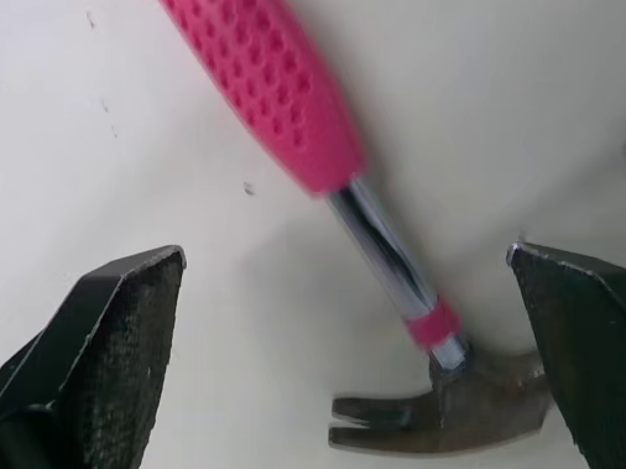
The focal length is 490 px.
depth from camera for the surface at (204,31)
Use cm. Number only.
10
In this picture, how far from the camera is the surface at (488,387)? Use cm. Number only.
11
From this vantage point, how far off is the surface at (433,58)? Use cm. Number only.
10
I want to know how far the surface at (526,182) is from the camera. Use cm. Number only.
11
How far is the surface at (521,265) from where the picture was taken? Use cm. Number only.
9
